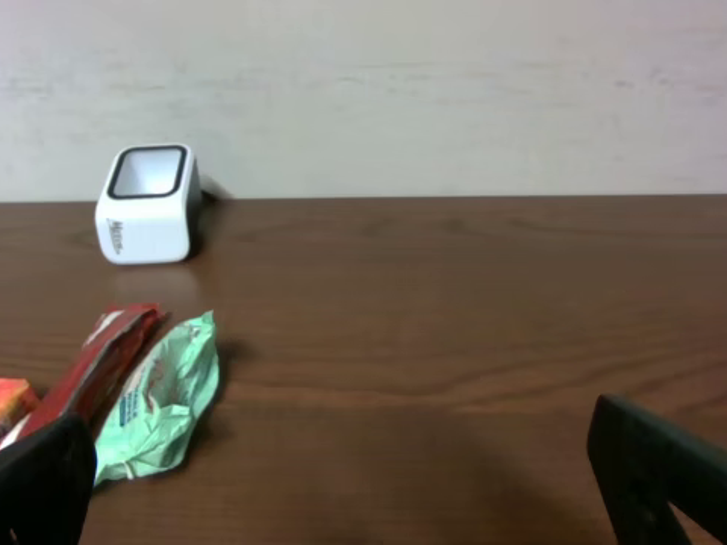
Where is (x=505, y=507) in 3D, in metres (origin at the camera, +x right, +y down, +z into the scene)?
(0.073, 0.123, 0.260)

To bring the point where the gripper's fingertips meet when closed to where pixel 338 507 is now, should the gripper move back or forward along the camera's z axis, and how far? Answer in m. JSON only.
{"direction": "forward", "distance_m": 0.165}

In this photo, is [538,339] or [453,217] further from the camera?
[453,217]

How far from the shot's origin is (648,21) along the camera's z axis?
1.657 ft

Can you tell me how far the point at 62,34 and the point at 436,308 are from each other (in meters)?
0.496

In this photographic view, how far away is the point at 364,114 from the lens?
555 millimetres

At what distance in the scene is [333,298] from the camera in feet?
1.390

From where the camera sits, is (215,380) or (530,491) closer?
(530,491)

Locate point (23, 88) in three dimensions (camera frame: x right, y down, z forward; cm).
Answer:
(-39.7, -21.5, 54.2)

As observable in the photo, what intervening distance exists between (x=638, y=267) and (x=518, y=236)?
110 millimetres

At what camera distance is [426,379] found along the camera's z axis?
0.342 meters

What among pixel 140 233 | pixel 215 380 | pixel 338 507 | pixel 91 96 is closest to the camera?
pixel 338 507

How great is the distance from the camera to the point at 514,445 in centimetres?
29.4

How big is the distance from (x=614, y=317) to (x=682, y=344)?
1.88 inches

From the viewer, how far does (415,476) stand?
276 mm

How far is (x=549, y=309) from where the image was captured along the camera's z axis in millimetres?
408

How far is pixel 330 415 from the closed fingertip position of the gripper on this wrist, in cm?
22.7

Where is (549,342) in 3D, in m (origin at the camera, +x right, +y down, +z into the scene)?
(0.136, 0.052, 0.373)

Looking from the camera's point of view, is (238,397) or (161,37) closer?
(238,397)

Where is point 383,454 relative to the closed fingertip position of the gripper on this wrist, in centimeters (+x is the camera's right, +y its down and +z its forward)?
(1.8, 7.2, 19.3)

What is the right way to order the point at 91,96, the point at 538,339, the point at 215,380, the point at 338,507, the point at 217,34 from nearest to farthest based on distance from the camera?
the point at 338,507 < the point at 215,380 < the point at 538,339 < the point at 217,34 < the point at 91,96

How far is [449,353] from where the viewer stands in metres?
0.363

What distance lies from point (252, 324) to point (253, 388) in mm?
73

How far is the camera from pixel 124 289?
1.436ft

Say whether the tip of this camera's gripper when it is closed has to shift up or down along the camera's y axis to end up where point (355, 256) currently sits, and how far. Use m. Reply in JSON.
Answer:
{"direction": "up", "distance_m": 0.050}

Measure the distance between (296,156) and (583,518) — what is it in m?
0.461

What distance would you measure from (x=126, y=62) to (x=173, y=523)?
487mm
